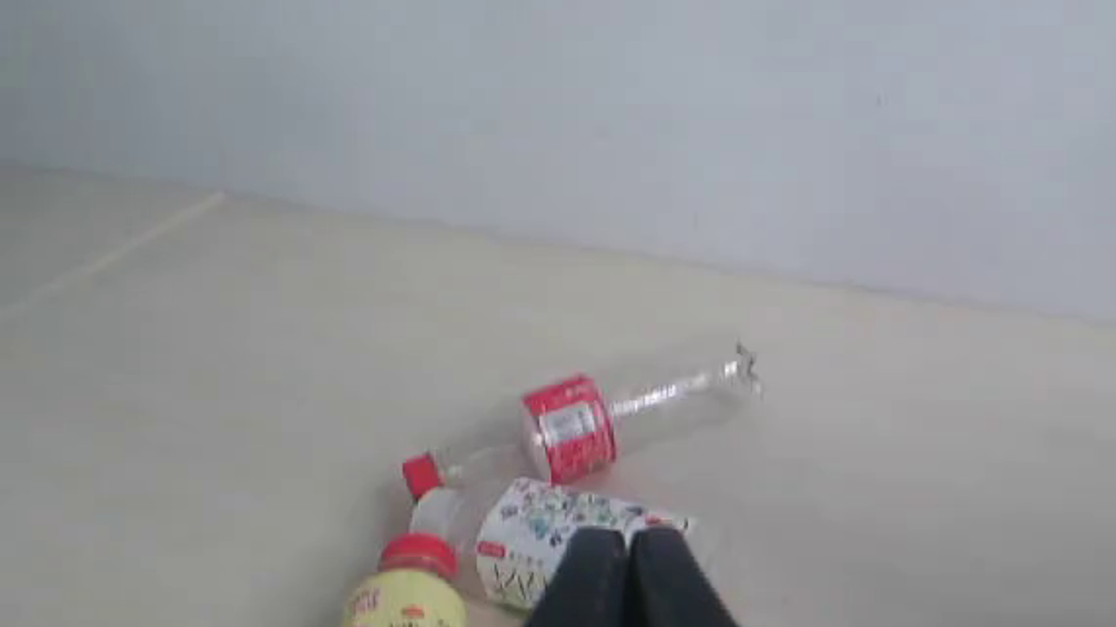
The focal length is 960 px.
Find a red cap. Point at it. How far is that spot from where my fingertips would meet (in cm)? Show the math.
Where the fingertips would meet: at (634, 601), depth: about 12.0 cm
Red cap: at (419, 549), depth: about 52.0 cm
Forward = object depth - fingertip depth = 52.0 - 12.0 = 40.0 cm
Right of the fingertips: about -11.1 cm
Down from the fingertips: about 8.4 cm
Distance = sqrt(forward^2 + right^2 + down^2) = sqrt(40.0^2 + (-11.1)^2 + 8.4^2) = 42.4 cm
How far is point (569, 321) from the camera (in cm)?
80.3
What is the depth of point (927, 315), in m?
0.755
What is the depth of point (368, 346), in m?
0.800
